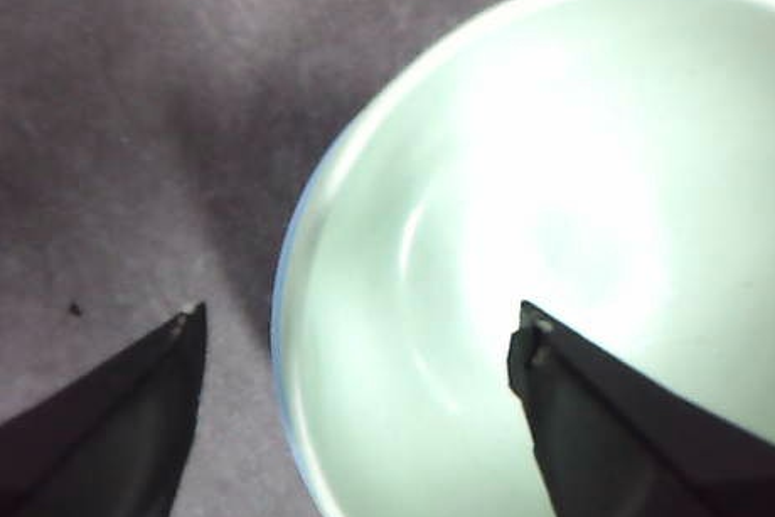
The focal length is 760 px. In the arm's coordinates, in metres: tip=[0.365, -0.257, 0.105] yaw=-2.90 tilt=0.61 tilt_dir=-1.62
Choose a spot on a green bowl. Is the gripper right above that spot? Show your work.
Green bowl: at (619, 275)
Where the gripper would land: (320, 334)
Gap right in the image ≈ 0.094 m
Gap up in the image ≈ 0.018 m
Image right, in the arm's axes = (cos(yaw), sin(yaw)) = (cos(-2.90), sin(-2.90)) = (-0.971, -0.239)
Image up, in the arm's axes = (-sin(yaw), cos(yaw)) = (0.239, -0.971)
Move = gap right × image right + gap up × image up = 0.094 × (-0.971, -0.239) + 0.018 × (0.239, -0.971) = (-0.087, -0.040) m
Goal = tip + move = (0.365, -0.257) + (-0.087, -0.040) = (0.278, -0.297) m
Length of the move = √((-0.087)² + (-0.040)²) = 0.096 m
Lined up (within 0.02 m)? 0.096 ≥ 0.02, so no
